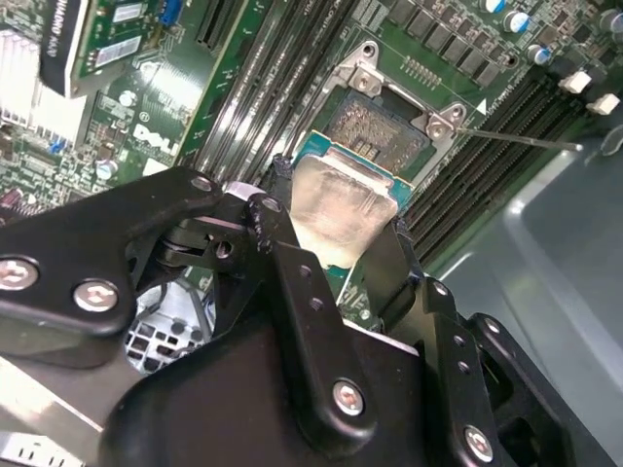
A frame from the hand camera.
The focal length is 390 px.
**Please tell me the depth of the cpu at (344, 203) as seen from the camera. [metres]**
That's 0.146 m.

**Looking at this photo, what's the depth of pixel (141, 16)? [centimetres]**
Pixel (141, 16) sits about 14.5 cm away.

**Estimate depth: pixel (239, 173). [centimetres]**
Roughly 21.8 cm from the viewpoint.

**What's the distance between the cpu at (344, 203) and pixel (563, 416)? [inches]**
The distance is about 3.6 in.

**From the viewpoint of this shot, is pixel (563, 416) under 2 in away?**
No

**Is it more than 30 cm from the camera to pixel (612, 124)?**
No

